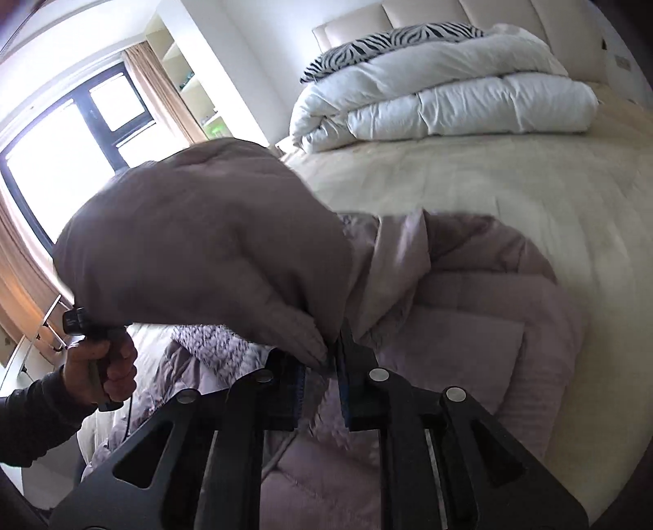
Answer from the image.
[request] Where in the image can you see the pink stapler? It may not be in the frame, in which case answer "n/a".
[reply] n/a
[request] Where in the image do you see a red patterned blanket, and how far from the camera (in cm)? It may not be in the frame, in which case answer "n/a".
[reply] n/a
